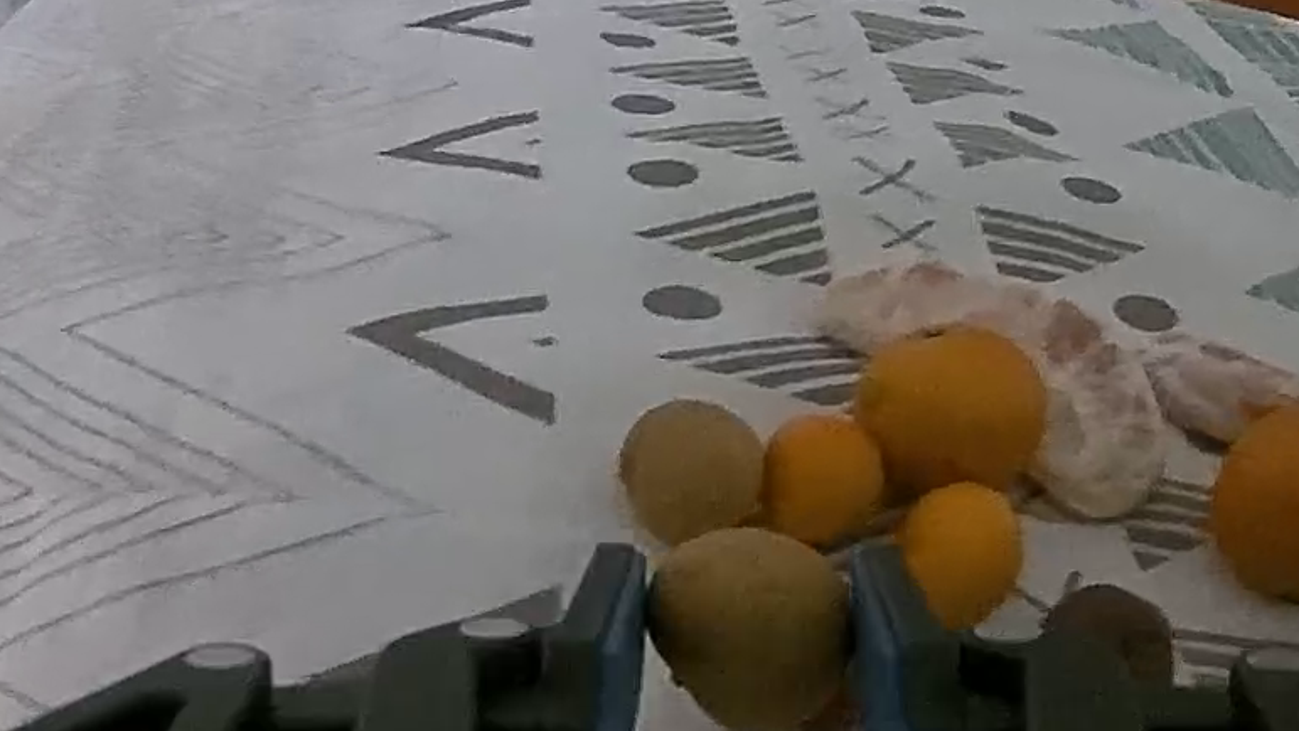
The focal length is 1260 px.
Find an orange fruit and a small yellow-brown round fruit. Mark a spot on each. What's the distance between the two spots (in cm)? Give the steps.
Orange fruit: pixel (951, 405), depth ≈ 24.4 cm
Small yellow-brown round fruit: pixel (745, 617), depth ≈ 13.0 cm
Offset in the image plane ≈ 4.1 cm
Depth offset = 24.4 − 13.0 = 11.4 cm
Straight-line distance = √(offset in the image plane² + depth offset²) = √(4.1² + 11.4²) = 12.1 cm
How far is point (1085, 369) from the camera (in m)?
0.280
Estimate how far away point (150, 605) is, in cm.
19.6
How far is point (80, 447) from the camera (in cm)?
22.1
